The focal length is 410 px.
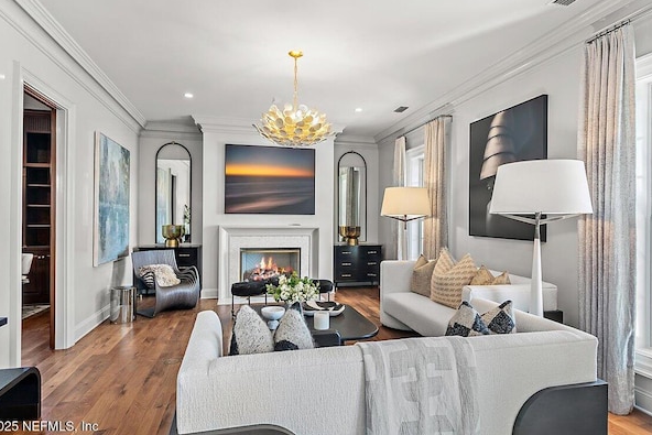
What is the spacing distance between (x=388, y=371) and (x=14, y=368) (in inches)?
98.4

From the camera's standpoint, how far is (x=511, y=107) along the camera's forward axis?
3.85 metres

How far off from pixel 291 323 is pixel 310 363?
325 millimetres

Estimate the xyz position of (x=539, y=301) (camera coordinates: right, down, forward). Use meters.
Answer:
(1.34, 0.53, 2.58)

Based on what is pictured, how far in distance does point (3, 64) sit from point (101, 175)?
204 cm

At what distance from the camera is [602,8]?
2.75 metres

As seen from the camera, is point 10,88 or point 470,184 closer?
point 10,88

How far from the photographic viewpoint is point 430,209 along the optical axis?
5.04 m

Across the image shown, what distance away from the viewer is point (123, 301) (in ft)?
15.6

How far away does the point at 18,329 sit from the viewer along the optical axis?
2.89 meters

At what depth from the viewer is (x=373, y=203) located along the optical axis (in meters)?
7.55

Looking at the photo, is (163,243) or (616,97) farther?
(163,243)

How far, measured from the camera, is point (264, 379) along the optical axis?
1391mm

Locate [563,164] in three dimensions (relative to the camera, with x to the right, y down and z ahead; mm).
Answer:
(1393, -311, 2393)

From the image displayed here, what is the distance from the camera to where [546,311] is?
9.88 ft

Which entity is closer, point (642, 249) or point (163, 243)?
point (642, 249)

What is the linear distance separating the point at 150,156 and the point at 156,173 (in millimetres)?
288

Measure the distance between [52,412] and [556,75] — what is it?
438 centimetres

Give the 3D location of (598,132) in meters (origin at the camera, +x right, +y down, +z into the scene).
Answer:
(1.86, -0.58, 2.77)

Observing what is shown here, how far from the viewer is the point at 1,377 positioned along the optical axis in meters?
2.30

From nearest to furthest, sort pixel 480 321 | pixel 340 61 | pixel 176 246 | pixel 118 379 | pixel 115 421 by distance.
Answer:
pixel 480 321, pixel 115 421, pixel 118 379, pixel 340 61, pixel 176 246

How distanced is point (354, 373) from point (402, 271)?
3.11 m

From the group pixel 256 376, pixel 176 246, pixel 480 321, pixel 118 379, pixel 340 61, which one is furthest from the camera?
pixel 176 246
